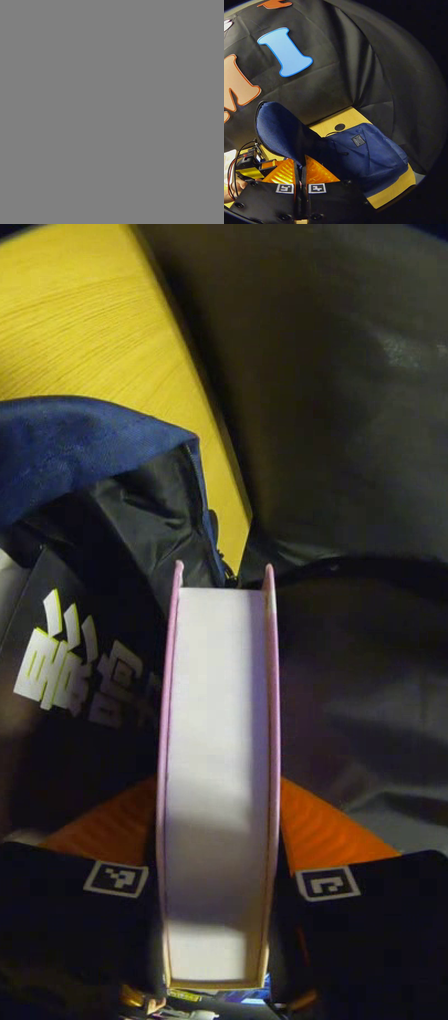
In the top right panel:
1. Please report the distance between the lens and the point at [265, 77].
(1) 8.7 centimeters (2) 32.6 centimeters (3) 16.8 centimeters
2
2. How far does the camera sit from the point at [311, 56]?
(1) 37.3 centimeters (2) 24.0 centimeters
1
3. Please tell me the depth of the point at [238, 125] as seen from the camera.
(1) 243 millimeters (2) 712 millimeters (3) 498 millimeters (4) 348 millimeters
4
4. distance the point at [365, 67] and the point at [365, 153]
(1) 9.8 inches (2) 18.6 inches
2
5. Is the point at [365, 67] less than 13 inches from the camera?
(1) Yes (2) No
2
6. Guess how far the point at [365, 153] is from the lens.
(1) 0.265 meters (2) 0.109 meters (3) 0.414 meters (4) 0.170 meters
1
